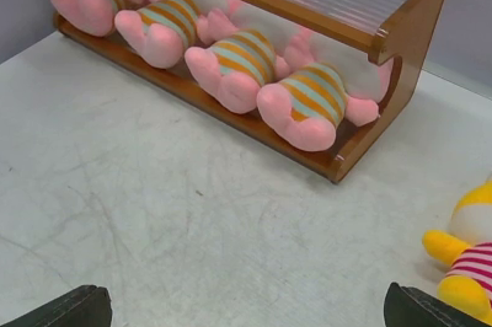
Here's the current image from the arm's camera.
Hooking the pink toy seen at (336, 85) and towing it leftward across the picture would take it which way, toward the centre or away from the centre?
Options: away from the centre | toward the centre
toward the centre
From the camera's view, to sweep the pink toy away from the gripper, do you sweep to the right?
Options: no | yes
yes
